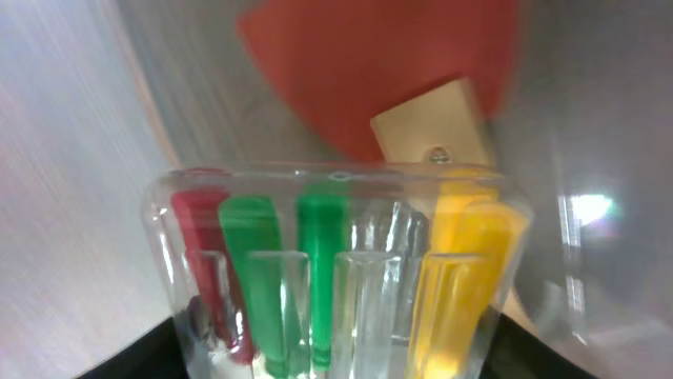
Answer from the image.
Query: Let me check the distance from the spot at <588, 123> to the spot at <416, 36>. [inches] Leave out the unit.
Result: 3.1
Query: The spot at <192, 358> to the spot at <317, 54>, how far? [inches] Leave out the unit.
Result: 4.6
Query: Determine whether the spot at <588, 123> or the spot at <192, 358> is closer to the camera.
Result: spot at <192, 358>
